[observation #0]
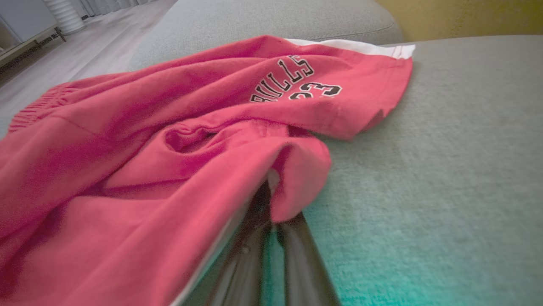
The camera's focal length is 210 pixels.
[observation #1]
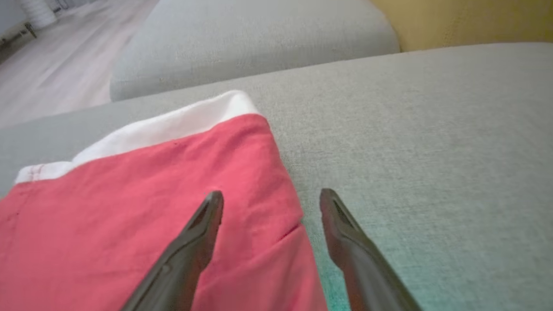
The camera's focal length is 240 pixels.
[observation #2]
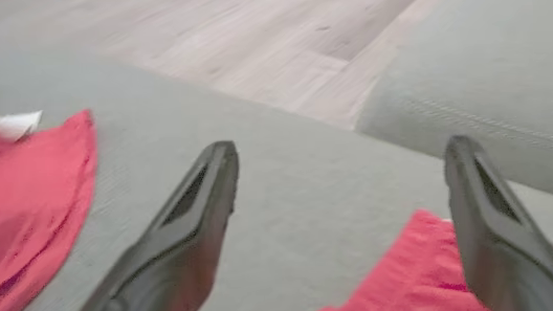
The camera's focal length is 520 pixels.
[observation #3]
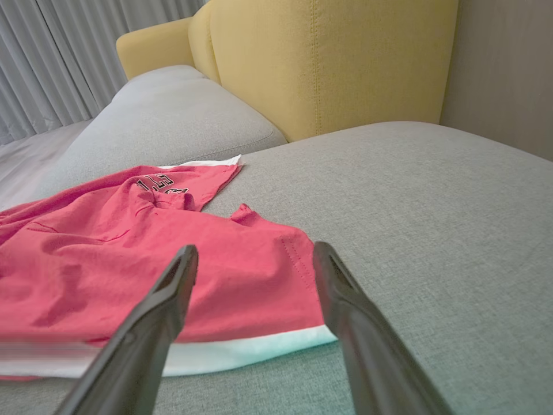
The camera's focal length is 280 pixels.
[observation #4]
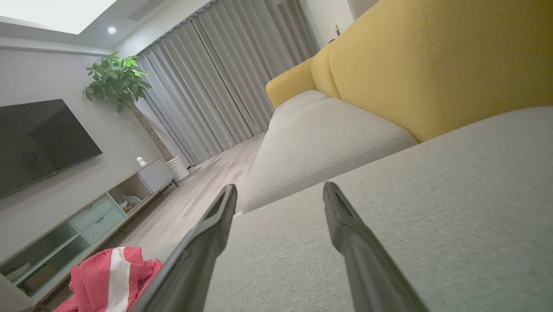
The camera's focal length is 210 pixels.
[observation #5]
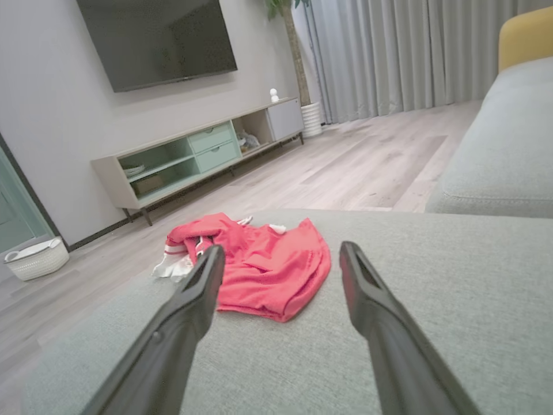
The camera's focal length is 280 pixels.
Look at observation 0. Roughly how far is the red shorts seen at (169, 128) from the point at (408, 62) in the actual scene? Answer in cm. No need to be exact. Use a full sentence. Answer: Between the red shorts seen at (169, 128) and the point at (408, 62), the distance is 19 centimetres.
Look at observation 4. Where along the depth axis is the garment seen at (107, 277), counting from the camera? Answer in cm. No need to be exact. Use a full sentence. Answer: From where the picture was taken, the garment seen at (107, 277) is about 38 centimetres away.
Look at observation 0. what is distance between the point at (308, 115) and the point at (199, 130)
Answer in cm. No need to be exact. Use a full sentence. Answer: From the point at (308, 115) to the point at (199, 130) it is 6 centimetres.
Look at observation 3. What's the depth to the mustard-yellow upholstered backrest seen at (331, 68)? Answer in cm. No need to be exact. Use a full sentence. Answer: The distance from the camera to the mustard-yellow upholstered backrest seen at (331, 68) is 52 centimetres.
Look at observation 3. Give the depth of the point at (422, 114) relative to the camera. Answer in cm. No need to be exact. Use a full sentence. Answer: The point at (422, 114) sits 62 centimetres from the camera.
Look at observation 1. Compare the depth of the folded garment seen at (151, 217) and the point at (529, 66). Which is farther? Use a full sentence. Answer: Comparing the folded garment seen at (151, 217) with the point at (529, 66), the object at greater depth is the point at (529, 66).
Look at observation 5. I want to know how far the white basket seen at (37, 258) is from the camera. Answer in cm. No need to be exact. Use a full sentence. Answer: The camera sees the white basket seen at (37, 258) at a depth of 163 centimetres.
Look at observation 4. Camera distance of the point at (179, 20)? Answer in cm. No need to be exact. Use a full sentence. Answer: The camera's distance to the point at (179, 20) comes out to 312 centimetres.
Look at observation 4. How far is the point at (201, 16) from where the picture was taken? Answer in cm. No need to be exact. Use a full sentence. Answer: From where the picture was taken, the point at (201, 16) is about 318 centimetres away.
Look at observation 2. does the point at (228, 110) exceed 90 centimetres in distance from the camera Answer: no
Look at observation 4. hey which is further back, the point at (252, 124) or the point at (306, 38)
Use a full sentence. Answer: Between the point at (252, 124) and the point at (306, 38), the greater distance from the camera belongs to the point at (252, 124).
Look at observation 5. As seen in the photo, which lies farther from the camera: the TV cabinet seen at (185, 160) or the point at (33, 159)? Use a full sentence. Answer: Checking the TV cabinet seen at (185, 160) against the point at (33, 159), the farther from the camera turns out to be the TV cabinet seen at (185, 160).
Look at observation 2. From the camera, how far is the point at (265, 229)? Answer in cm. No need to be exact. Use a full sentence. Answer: Measured from the camera, the point at (265, 229) is 29 centimetres away.
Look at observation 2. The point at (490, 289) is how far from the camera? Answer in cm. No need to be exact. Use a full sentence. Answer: The point at (490, 289) has a depth from the camera of 8 centimetres.
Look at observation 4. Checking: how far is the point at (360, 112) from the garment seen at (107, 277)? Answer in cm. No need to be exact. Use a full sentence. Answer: The distance separating the point at (360, 112) and the garment seen at (107, 277) is roughly 91 centimetres.
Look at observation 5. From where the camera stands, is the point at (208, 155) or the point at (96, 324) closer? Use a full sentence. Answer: In the depth comparison of the point at (208, 155) and the point at (96, 324), the closer one is the point at (96, 324).
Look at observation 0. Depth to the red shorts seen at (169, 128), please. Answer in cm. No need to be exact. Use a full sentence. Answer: The distance between the lens and the red shorts seen at (169, 128) is 12 centimetres.
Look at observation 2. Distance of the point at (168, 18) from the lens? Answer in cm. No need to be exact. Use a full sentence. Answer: The distance between the lens and the point at (168, 18) is 149 centimetres.
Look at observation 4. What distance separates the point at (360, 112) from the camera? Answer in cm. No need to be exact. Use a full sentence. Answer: From where the picture was taken, the point at (360, 112) is about 85 centimetres away.
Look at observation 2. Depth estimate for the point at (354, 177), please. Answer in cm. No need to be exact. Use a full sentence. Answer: The range from the camera to the point at (354, 177) is 33 centimetres.
